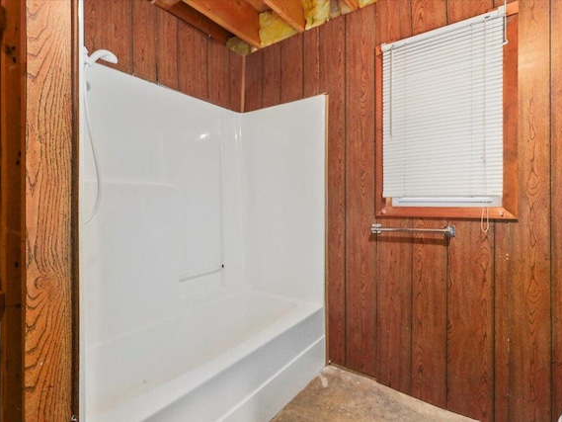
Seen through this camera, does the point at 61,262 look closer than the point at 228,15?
Yes

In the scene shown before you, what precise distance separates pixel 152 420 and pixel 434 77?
2.05 metres

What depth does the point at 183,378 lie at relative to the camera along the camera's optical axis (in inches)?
51.4

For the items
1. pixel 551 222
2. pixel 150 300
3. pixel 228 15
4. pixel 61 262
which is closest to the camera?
pixel 61 262

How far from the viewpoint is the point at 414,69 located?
178cm

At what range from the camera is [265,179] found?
2.42 m

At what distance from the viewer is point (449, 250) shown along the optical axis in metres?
1.69

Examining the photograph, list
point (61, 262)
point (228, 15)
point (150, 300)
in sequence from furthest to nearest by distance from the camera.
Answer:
point (228, 15) → point (150, 300) → point (61, 262)

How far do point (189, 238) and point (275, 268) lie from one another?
2.21ft

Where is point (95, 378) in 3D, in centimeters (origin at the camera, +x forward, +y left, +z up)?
(153, 90, -81)

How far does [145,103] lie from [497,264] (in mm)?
2105

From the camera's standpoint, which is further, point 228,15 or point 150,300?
point 228,15

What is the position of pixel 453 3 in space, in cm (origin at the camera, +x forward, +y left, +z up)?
(166, -91, 109)

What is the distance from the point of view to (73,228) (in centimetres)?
75

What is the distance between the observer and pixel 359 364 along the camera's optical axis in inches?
79.6

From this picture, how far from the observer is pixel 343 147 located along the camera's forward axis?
205 cm

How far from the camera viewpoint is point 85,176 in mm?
1579

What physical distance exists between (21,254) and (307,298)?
1.77 meters

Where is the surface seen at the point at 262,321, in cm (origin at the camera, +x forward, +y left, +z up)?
(220, 13, -77)

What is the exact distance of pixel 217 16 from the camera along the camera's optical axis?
2149 millimetres

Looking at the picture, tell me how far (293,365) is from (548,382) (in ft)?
4.04

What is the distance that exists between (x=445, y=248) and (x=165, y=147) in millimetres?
1738

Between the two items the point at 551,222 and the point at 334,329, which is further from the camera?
the point at 334,329
